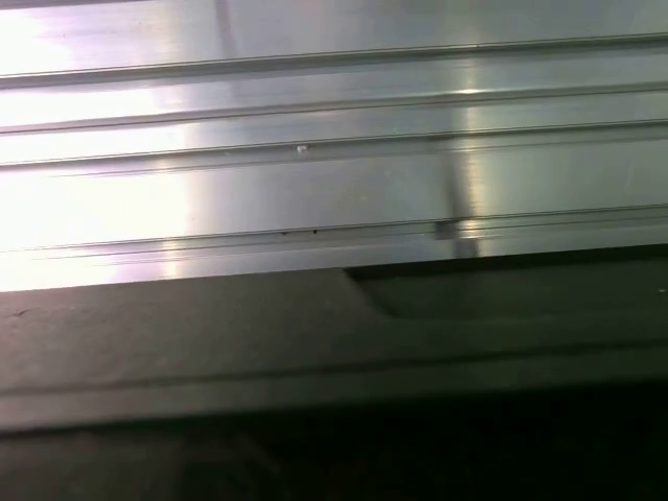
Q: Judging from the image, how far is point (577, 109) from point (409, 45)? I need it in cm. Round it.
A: 9 cm
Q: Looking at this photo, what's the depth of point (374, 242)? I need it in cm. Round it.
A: 21 cm
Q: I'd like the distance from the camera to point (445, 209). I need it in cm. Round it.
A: 21 cm
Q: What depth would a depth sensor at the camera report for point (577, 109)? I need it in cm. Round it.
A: 20 cm
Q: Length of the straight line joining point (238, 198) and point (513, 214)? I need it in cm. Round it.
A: 14 cm
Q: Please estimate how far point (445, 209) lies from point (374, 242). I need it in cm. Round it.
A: 4 cm
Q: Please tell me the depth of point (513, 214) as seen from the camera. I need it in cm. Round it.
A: 21 cm
